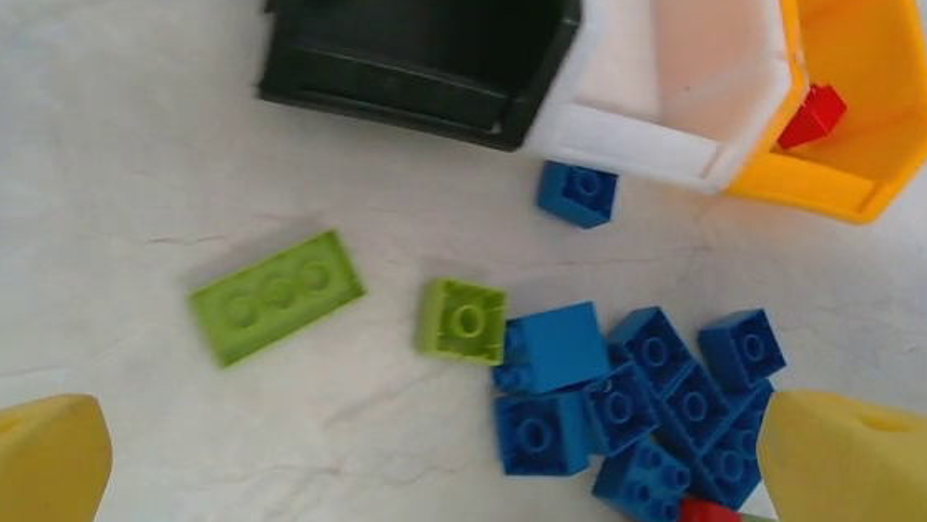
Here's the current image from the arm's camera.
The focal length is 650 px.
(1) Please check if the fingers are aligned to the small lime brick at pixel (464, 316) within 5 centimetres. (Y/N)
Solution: N
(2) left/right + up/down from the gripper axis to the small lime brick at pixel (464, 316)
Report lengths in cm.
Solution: 1.6 centimetres right / 10.3 centimetres down
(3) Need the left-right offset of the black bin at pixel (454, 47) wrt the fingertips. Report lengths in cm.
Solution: 1.4 centimetres right
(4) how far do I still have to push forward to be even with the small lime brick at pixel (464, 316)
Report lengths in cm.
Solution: 15.9 centimetres
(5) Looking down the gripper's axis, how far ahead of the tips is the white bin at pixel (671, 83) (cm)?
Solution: 30.6 centimetres
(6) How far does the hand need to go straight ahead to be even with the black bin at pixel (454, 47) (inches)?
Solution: 10.3 inches
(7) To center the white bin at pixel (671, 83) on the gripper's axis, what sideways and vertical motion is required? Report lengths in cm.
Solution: 14.6 centimetres right / 4.5 centimetres down
